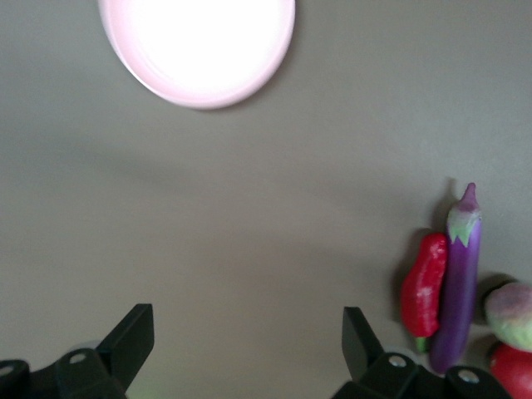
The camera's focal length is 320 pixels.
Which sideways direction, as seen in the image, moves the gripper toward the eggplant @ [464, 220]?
right
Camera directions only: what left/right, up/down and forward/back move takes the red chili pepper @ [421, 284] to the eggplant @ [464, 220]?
right 36 millimeters, then up 79 millimeters, then back 27 millimeters
